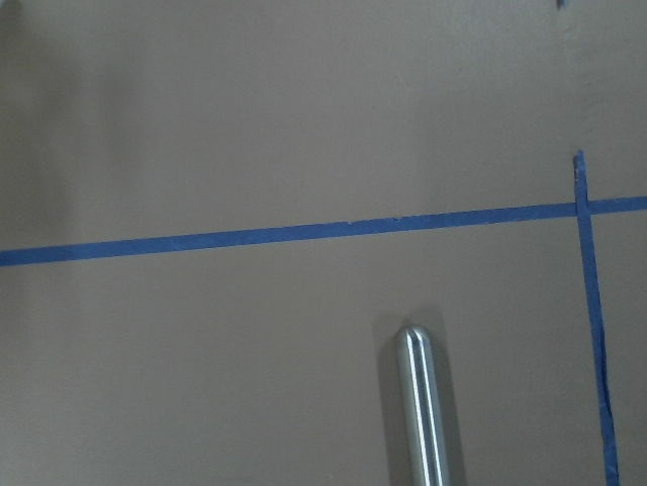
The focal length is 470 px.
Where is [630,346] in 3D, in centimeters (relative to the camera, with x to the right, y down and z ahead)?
(21.5, 7.1, 32.9)

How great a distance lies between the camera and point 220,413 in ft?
0.993

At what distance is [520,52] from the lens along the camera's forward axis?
13.19 inches

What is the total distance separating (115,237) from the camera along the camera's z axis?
302mm

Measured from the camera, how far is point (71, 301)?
11.72 inches

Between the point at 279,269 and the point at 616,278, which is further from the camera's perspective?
the point at 616,278

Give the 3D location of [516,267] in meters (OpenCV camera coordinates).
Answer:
(0.133, 0.015, 0.326)

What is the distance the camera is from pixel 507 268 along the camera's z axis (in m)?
0.325

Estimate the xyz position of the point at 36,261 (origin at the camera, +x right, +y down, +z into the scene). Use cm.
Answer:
(-18.2, 1.0, 29.7)

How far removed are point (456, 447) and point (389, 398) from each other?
2.20 inches

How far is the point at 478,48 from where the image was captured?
0.332 metres

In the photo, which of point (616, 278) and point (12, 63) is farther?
point (616, 278)

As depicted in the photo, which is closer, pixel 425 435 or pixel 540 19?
pixel 425 435

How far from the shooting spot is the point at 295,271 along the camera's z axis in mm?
312

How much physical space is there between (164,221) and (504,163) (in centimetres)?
23.5

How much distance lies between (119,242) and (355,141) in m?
0.168

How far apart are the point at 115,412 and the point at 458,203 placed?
26.3 centimetres

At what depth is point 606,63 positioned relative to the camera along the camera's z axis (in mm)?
341

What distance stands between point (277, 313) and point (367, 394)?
0.263ft

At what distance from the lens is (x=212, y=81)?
0.313 meters

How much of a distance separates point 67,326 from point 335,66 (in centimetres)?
24.4
